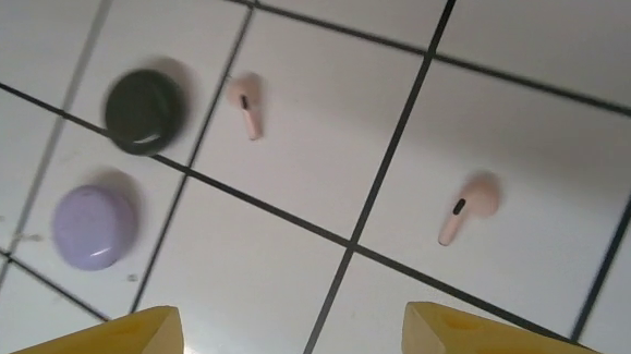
| lateral gap to the black case at 141,111 | 8.0 cm left. |
| tool tip to the black case at 141,111 along axis | 15.7 cm. |
